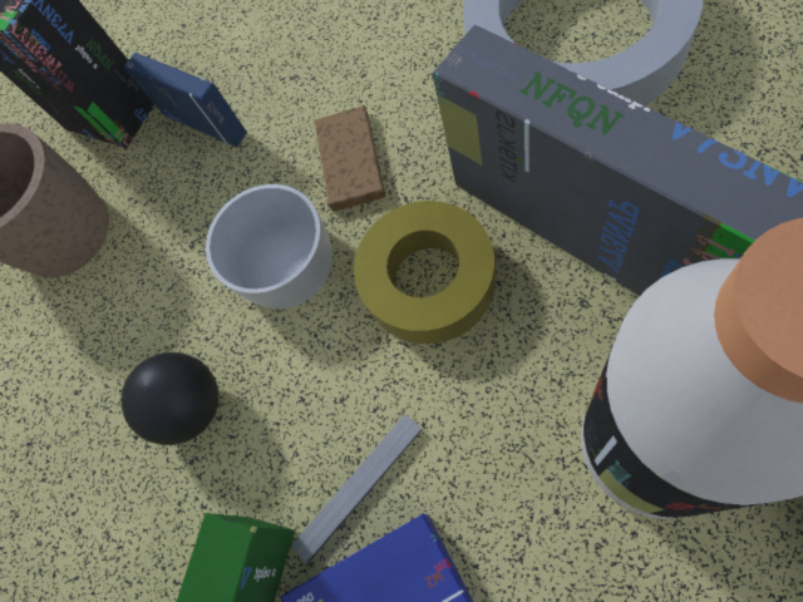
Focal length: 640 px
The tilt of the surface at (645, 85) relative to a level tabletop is 90 degrees.
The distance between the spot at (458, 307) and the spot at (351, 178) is 9.2 cm.
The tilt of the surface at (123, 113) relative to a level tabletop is 90 degrees.
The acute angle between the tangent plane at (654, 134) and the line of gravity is 90 degrees.
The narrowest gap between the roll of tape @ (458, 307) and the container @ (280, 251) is 1.5 cm.
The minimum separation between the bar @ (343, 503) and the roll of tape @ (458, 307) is 3.2 cm.
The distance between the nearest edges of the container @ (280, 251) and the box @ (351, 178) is 0.9 cm.
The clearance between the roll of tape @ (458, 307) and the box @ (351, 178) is 1.9 cm.
